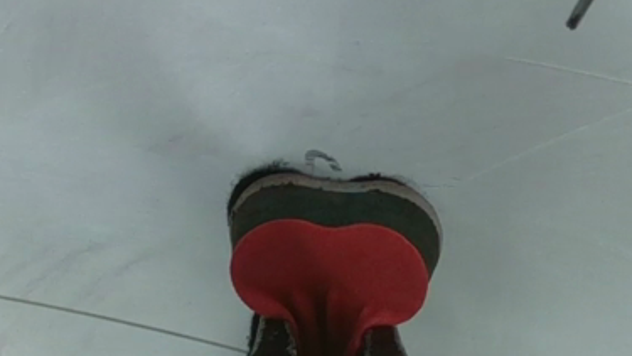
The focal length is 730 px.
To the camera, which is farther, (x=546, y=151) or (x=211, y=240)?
(x=211, y=240)

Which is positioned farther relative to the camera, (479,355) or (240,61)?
(479,355)

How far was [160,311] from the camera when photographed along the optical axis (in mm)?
161

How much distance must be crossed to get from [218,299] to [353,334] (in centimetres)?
4.5

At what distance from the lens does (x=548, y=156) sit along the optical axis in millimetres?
127

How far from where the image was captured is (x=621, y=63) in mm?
116

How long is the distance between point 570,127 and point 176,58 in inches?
2.71

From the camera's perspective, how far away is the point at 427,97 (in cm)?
12.5

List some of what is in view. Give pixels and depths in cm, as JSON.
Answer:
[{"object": "eraser", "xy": [336, 253], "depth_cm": 12.0}]

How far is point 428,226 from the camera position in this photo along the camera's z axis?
0.421 feet

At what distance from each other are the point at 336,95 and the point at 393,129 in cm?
1.2

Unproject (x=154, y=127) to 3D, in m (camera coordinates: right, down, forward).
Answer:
(-0.030, -0.009, 0.137)

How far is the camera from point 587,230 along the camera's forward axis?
0.133 meters

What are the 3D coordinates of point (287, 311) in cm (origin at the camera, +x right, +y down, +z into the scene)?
(-0.5, 2.2, 12.1)

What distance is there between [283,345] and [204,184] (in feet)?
0.131

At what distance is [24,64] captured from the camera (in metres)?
0.134

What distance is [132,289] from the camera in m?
0.159
